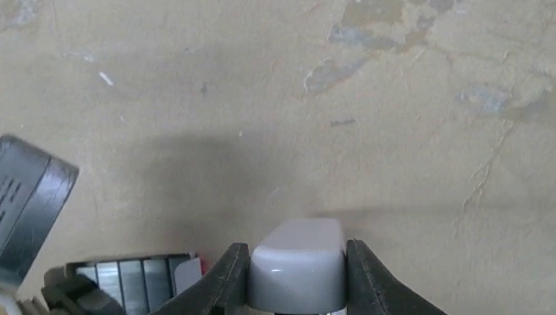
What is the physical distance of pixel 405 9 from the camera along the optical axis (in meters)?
0.24

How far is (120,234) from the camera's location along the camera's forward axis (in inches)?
10.17

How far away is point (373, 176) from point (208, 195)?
86 mm

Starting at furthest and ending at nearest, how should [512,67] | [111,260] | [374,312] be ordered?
[111,260], [512,67], [374,312]

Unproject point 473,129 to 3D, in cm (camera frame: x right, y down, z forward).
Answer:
(9.7, -1.4, 23.2)

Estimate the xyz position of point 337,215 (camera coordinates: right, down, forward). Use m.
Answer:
(0.030, 0.030, 0.241)

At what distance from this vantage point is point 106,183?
0.852 feet

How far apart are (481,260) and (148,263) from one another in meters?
0.17

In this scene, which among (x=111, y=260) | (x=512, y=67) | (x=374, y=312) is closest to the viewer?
(x=374, y=312)

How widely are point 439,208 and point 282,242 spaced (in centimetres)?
12.4

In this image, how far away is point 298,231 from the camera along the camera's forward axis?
15.8cm

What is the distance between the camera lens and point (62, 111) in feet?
0.87

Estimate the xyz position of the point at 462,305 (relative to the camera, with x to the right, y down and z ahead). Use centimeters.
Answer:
(9.4, 7.5, 23.1)

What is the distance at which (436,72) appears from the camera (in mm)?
236

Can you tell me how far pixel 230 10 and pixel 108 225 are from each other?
0.13 meters

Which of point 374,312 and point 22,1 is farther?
point 22,1

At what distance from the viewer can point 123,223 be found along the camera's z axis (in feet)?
0.85

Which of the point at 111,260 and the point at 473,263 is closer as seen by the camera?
the point at 473,263

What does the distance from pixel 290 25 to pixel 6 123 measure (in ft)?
0.53

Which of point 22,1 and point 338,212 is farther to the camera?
point 22,1

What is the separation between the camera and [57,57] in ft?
0.87

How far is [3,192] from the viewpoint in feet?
0.47
